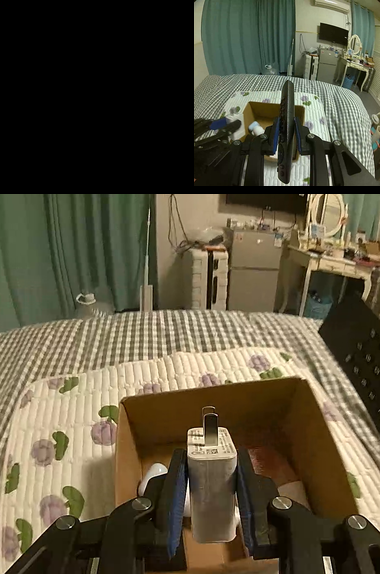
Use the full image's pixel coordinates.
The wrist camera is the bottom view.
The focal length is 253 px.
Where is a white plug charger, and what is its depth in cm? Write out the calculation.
Location: (212, 480)
Endpoints: (188, 475), (235, 474)
Apparent span = sqrt((235 - 188)^2 + (475 - 474)^2) = 47 px
Physical span ≈ 2.0 cm
Distance = focal length * physical span / apparent span = 253 * 2.0 / 47 = 10.8 cm
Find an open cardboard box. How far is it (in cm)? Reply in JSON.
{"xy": [325, 440], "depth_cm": 24.8}
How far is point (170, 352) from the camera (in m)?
0.48
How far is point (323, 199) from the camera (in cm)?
158.3
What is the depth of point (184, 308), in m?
2.02
